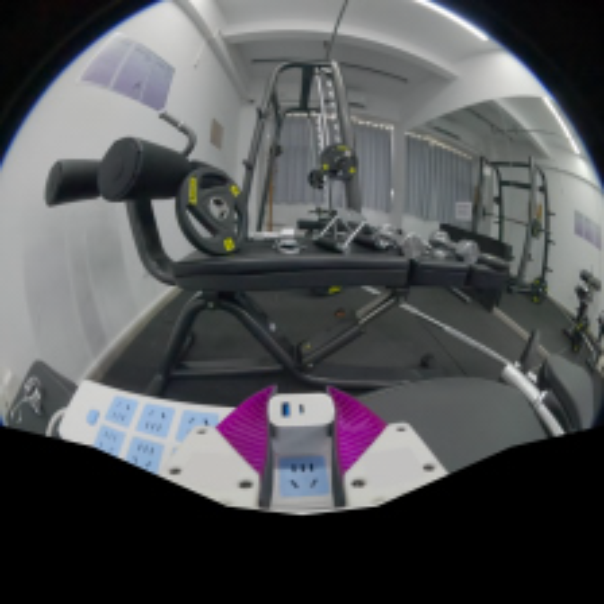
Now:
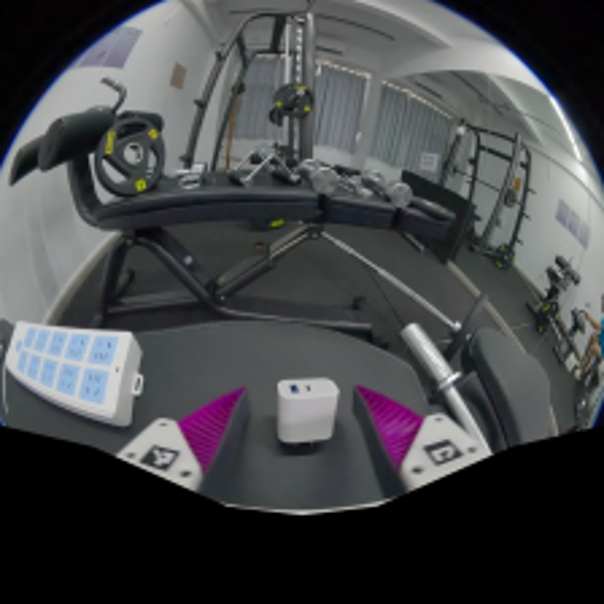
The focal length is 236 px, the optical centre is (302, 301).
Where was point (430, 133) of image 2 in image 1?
[455, 179]
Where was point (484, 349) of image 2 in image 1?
[554, 371]
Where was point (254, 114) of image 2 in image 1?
[292, 178]
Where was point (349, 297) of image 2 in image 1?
[416, 357]
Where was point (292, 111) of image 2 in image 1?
[337, 174]
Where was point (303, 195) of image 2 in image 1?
[397, 262]
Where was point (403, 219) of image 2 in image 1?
[473, 276]
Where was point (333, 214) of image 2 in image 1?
[419, 278]
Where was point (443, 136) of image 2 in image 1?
[467, 179]
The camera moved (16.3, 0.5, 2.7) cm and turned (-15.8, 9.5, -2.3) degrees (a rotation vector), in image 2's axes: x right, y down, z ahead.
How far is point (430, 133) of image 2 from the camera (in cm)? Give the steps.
Match in image 1: (455, 179)
Lens distortion: too large to triangulate
Depth ≈ 349.1 cm
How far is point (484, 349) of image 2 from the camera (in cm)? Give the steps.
Match in image 1: (554, 371)
Lens distortion: too large to triangulate
Depth ≈ 32.7 cm
